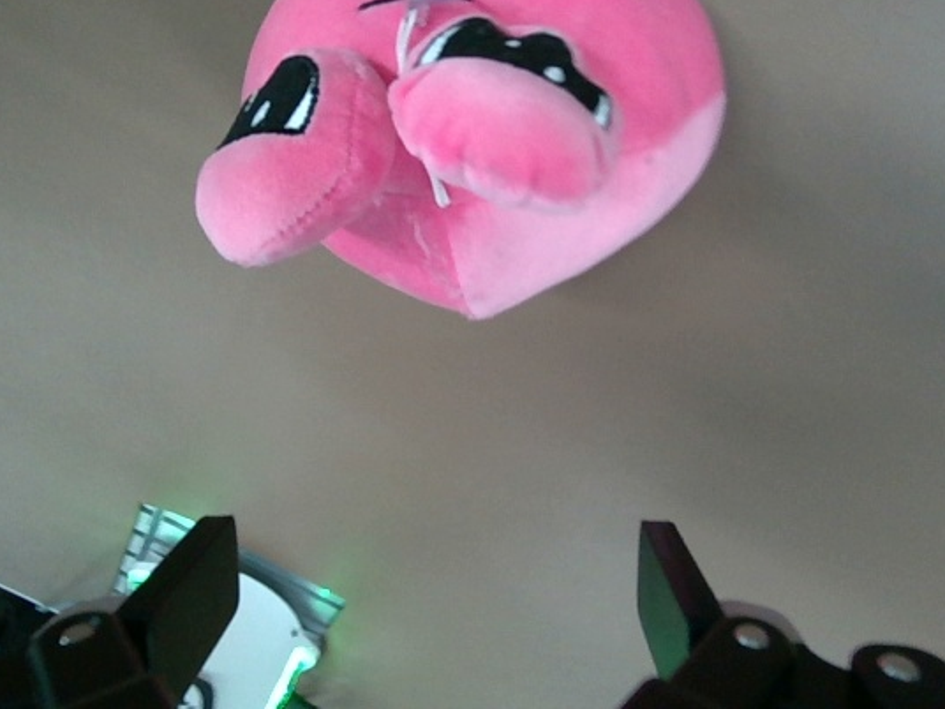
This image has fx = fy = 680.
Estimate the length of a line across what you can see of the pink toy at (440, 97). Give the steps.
True size ≈ 17.0 cm
Edge pixels: (250, 54), (707, 158)
Apparent size = √((707 − 250)² + (158 − 54)²) = 469 px
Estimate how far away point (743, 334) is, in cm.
37.9
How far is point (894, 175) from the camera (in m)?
0.319
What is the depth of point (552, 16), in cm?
19.6
